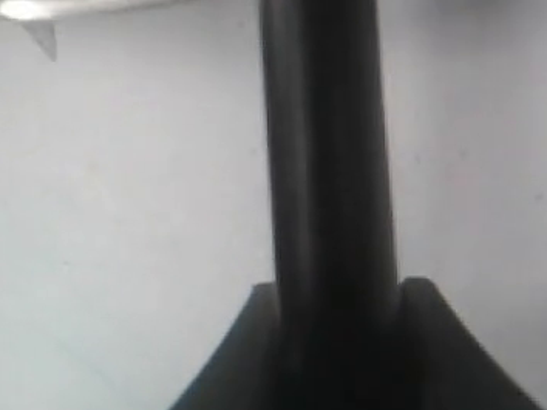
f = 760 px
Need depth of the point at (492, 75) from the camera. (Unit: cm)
approx. 13.4 cm
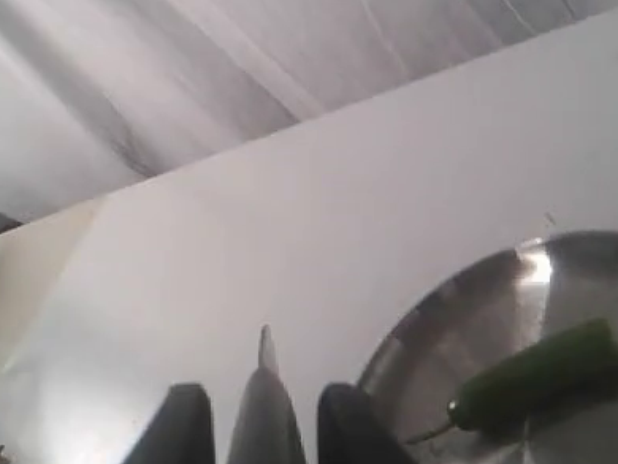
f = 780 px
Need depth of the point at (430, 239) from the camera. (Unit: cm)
approx. 64.2 cm
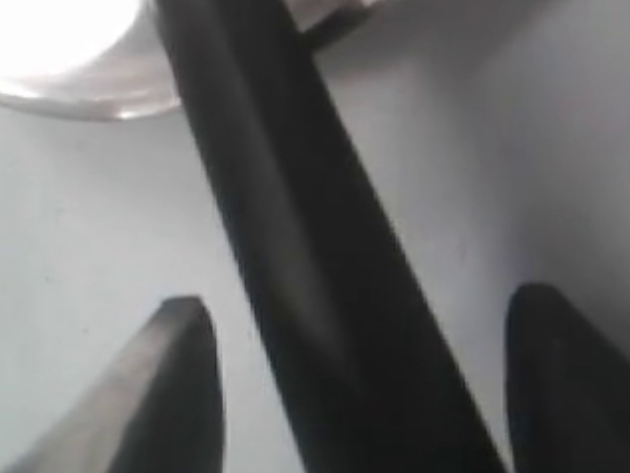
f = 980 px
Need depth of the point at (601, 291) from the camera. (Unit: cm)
approx. 13.1 cm
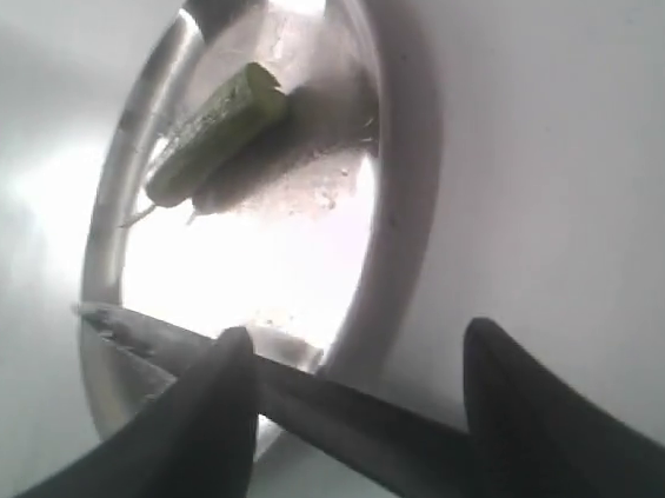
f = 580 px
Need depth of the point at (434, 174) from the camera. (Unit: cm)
approx. 20.7 cm
